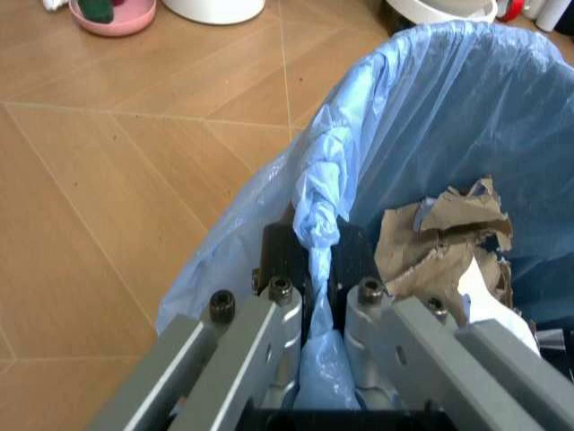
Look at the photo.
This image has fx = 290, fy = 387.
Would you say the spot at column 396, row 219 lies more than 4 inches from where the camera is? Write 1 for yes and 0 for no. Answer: 1
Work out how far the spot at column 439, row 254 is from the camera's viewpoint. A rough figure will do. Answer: 7 inches
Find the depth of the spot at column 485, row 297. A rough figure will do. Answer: 7 inches
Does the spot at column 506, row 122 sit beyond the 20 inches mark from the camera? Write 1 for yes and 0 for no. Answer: 0
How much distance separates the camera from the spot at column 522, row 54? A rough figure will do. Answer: 6 inches
